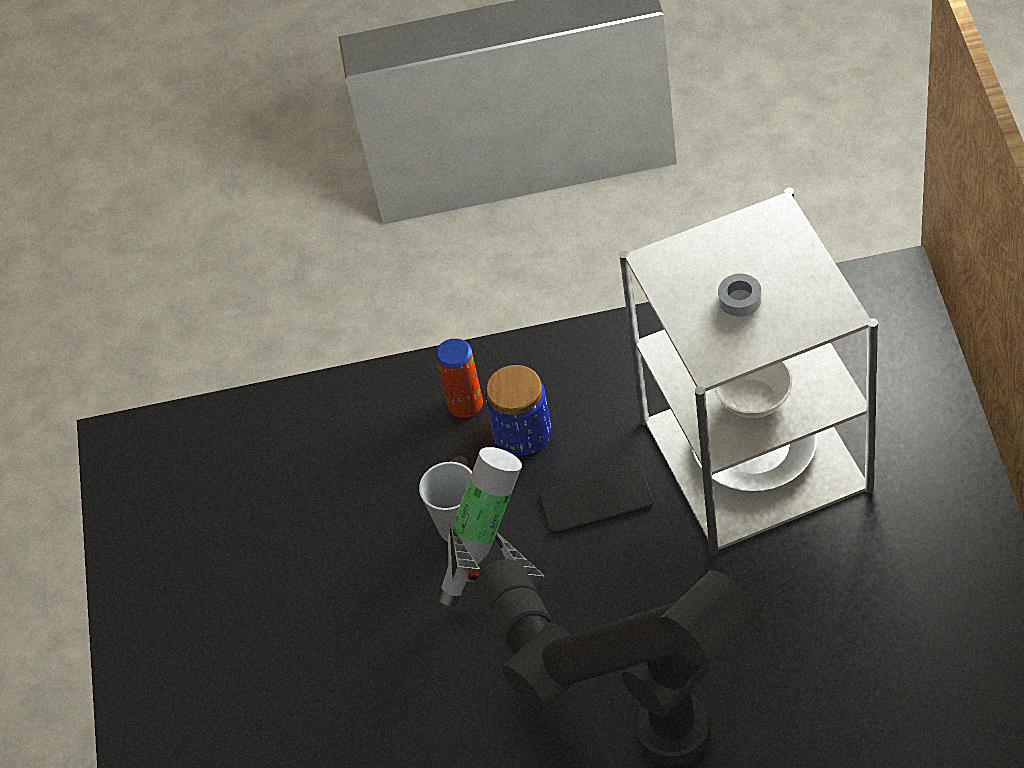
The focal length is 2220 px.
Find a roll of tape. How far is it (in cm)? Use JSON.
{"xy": [739, 305], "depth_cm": 283.1}
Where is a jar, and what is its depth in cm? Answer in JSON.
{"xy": [518, 410], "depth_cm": 314.0}
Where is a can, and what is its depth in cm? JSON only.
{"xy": [459, 377], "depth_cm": 319.7}
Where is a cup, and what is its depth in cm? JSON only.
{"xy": [444, 493], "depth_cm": 315.0}
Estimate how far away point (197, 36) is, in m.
5.07
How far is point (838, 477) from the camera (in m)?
3.14
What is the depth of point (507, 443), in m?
3.21
